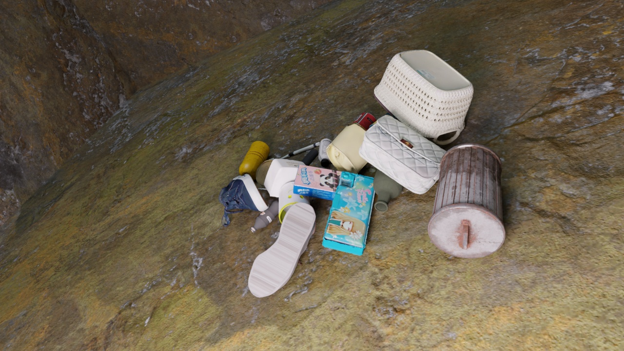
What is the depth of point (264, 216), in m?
1.203
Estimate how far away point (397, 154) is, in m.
0.996
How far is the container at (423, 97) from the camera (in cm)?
113.9
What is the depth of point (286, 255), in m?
0.996
